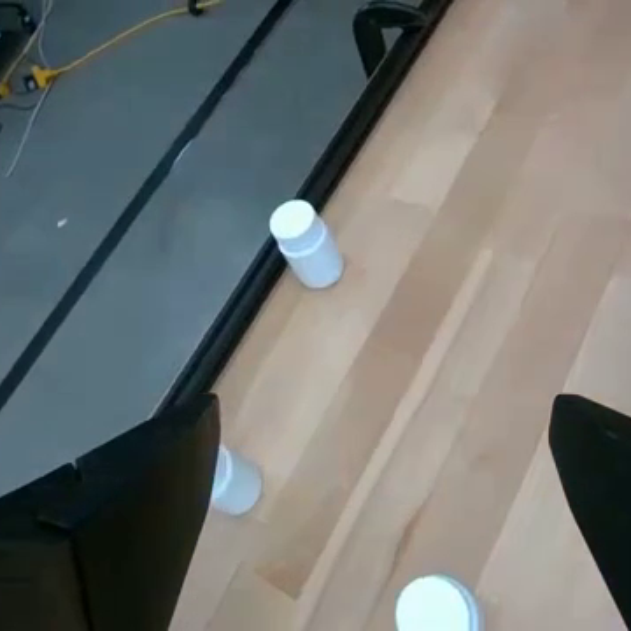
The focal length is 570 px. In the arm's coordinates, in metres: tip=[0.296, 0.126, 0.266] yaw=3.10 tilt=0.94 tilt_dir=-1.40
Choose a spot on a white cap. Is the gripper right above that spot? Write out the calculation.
White cap: pixel (437, 605)
Where the gripper would land: (465, 591)
Gap right in the image ≈ -0.010 m
Gap up in the image ≈ -0.013 m
Image right, in the arm's axes = (cos(yaw), sin(yaw)) = (cos(3.10), sin(3.10)) = (-0.999, 0.042)
Image up, in the arm's axes = (-sin(yaw), cos(yaw)) = (-0.042, -0.999)
Move = gap right · image right + gap up · image up = -0.010 · (-0.999, 0.042) + (-0.013) · (-0.042, -0.999) = (0.011, 0.013) m
Goal = tip + move = (0.296, 0.126) + (0.011, 0.013) = (0.307, 0.139) m
Distance to move = √(0.011² + 0.013²) = 0.017 m
Lined up (within 0.02 m)? 0.017 < 0.02, so yes
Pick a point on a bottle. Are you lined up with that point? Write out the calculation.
Bottle: pixel (300, 230)
Where the gripper would land: (465, 591)
Gap right in the image ≈ -0.081 m
Gap up in the image ≈ 0.237 m
Image right, in the arm's axes = (cos(yaw), sin(yaw)) = (cos(3.10), sin(3.10)) = (-0.999, 0.042)
Image up, in the arm's axes = (-sin(yaw), cos(yaw)) = (-0.042, -0.999)
Move = gap right · image right + gap up · image up = -0.081 · (-0.999, 0.042) + 0.237 · (-0.042, -0.999) = (0.071, -0.240) m
Goal = tip + move = (0.296, 0.126) + (0.071, -0.240) = (0.367, -0.114) m
Distance to move = √(0.071² + (-0.240)²) = 0.250 m
Lined up (within 0.02 m)? 0.250 ≥ 0.02, so no
